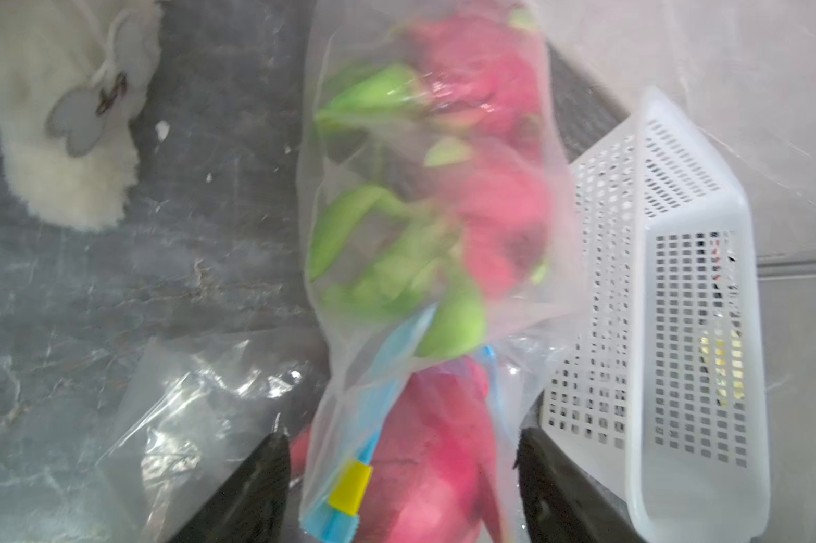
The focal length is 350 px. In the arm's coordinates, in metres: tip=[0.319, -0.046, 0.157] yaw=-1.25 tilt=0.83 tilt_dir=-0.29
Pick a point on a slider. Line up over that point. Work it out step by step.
Slider: at (349, 485)
Going straight down, the gripper lands at: (405, 454)
Offset right in the image ≈ -0.006 m
Offset up in the image ≈ -0.014 m
Image right, in the arm's axes = (cos(yaw), sin(yaw)) = (cos(-1.25), sin(-1.25)) = (0.315, -0.949)
Image up, in the arm's axes = (-sin(yaw), cos(yaw)) = (0.949, 0.315)
Move = offset right × image right + offset up × image up = -0.006 × (0.315, -0.949) + (-0.014) × (0.949, 0.315) = (-0.015, 0.001) m
Target = tip + move = (0.319, -0.046) + (-0.015, 0.001) = (0.304, -0.045) m
Length of the move = √((-0.015)² + 0.001²) = 0.015 m
Lined up already (within 0.02 m)? 0.015 < 0.02, so yes
